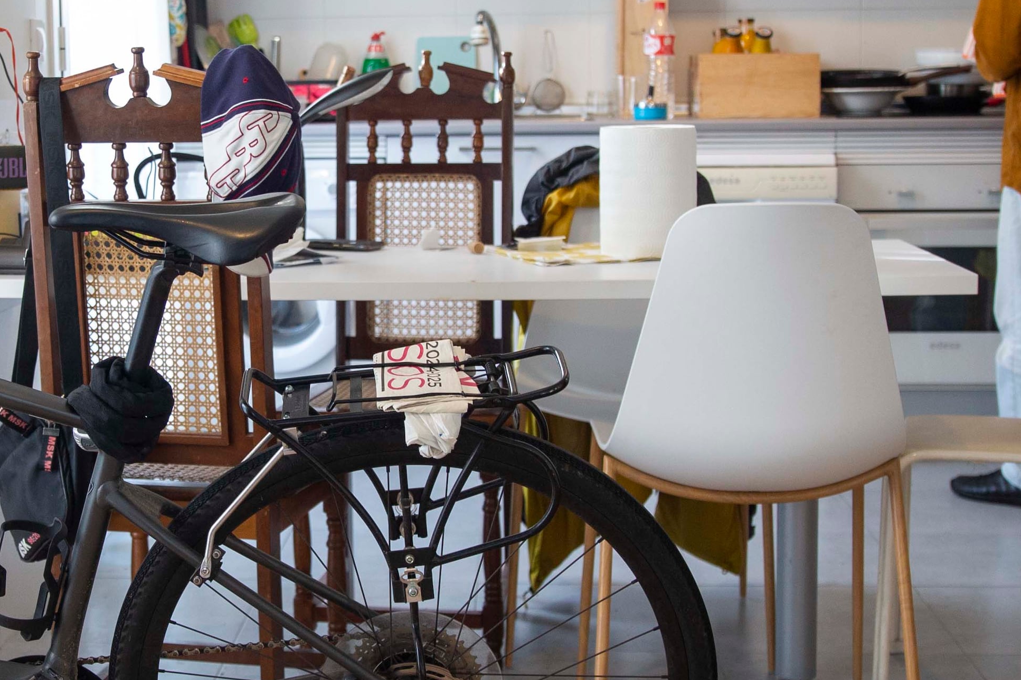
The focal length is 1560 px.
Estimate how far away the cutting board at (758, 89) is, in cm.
450.4
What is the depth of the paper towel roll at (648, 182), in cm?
237.5
